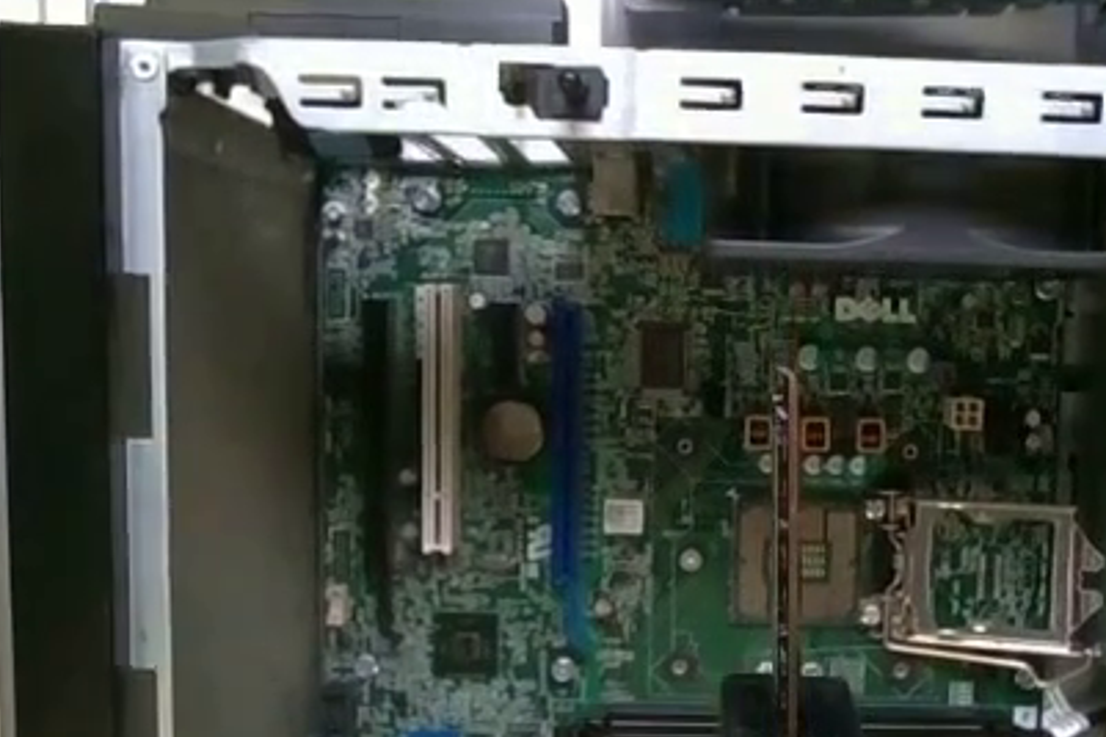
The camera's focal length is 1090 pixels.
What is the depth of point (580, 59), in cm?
19.7
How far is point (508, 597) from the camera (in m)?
0.367
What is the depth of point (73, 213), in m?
0.199
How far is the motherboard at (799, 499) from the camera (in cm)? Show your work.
Real size ≈ 24.8 cm
Endpoints: (324, 503), (1066, 497)
Size in pixels = sqrt((1066 - 324)^2 + (503 - 497)^2) = 742 px
Distance = focal length * real size / size in pixels = 1090 * 24.8 / 742 = 36.4 cm
